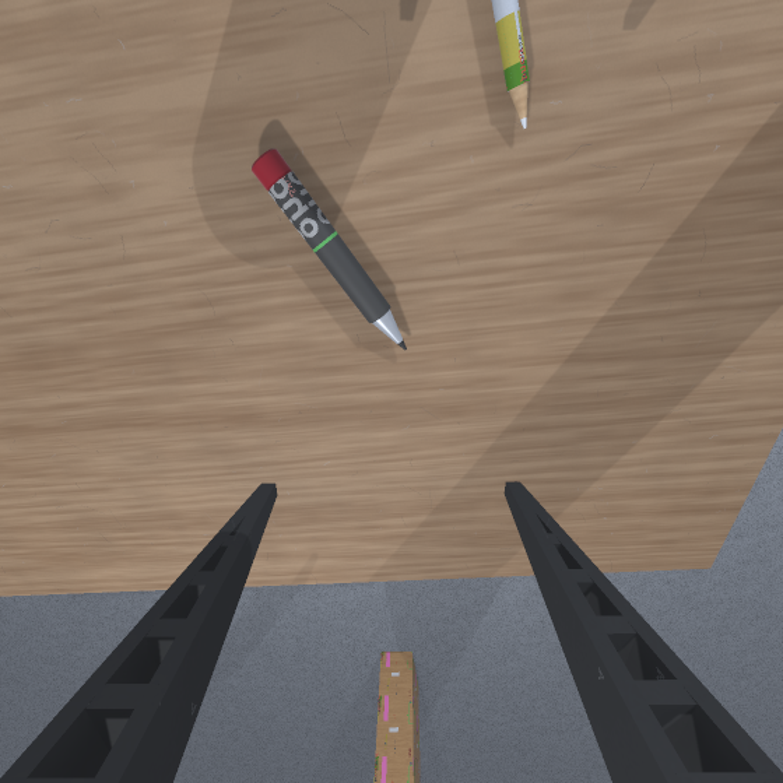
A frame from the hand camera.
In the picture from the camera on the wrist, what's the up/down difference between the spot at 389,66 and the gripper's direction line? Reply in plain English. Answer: Roughly 13.5 cm up.
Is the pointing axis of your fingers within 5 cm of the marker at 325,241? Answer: No
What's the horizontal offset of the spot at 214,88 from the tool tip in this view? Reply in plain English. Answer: It's 7.8 cm to the left.
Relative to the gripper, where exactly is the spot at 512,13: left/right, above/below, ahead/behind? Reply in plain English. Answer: Approximately 4.7 cm to the right, 14.7 cm up and 9.9 cm forward.
